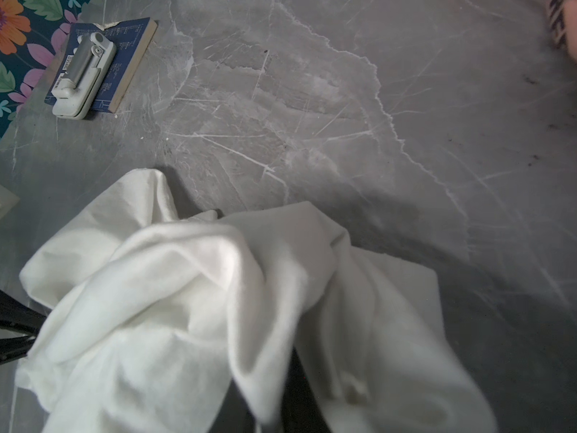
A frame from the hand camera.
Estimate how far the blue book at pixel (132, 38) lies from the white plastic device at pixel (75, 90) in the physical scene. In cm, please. 10 cm
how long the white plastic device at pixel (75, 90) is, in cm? 12 cm
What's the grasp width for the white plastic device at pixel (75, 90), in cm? 5 cm
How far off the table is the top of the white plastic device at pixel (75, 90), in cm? 4 cm
